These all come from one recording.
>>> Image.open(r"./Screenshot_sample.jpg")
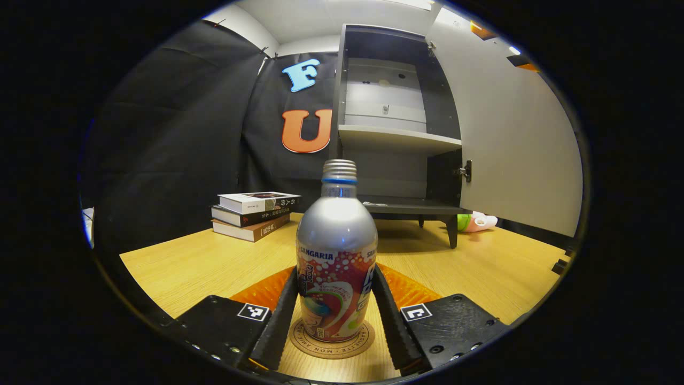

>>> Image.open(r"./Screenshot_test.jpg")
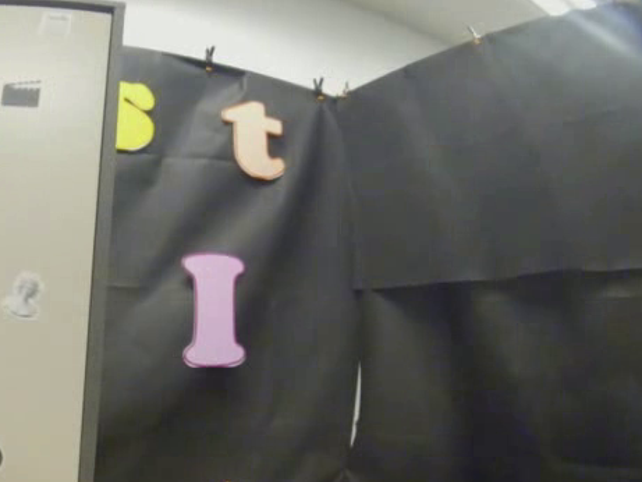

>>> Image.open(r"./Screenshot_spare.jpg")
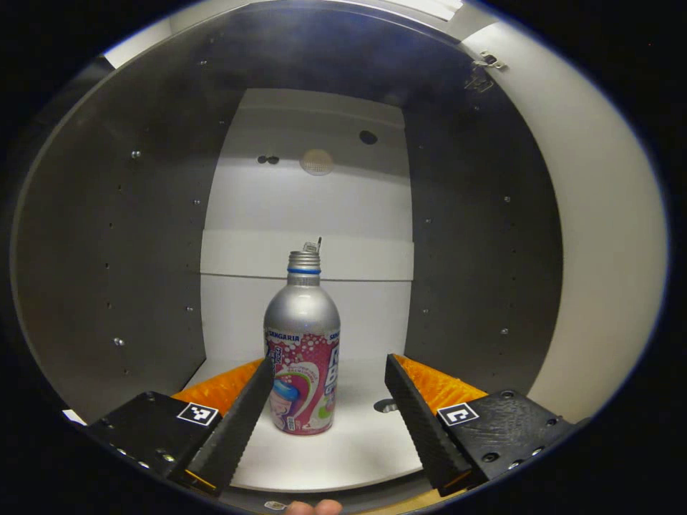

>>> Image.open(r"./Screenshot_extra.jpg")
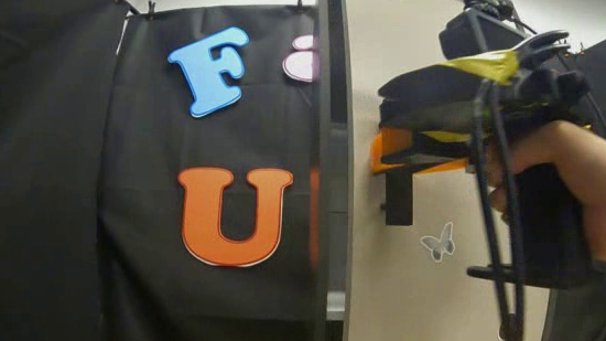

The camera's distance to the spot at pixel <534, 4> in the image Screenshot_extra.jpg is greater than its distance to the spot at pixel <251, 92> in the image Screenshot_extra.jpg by 0.208m.
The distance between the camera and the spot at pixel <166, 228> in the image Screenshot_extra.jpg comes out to 0.827m.
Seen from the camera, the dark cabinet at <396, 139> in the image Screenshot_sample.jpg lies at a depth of 0.387m.
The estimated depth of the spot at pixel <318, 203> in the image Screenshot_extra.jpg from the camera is 0.449m.
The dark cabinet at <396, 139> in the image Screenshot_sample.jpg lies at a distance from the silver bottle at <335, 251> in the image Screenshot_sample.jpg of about 0.379m.
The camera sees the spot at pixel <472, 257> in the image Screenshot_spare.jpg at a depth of 0.221m.
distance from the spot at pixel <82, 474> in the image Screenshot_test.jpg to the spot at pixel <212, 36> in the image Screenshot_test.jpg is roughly 1.384m
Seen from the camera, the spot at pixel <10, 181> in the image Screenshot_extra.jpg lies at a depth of 0.549m.
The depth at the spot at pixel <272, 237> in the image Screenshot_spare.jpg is 0.292m.
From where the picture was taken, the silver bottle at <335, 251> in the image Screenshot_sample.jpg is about 0.089m away.
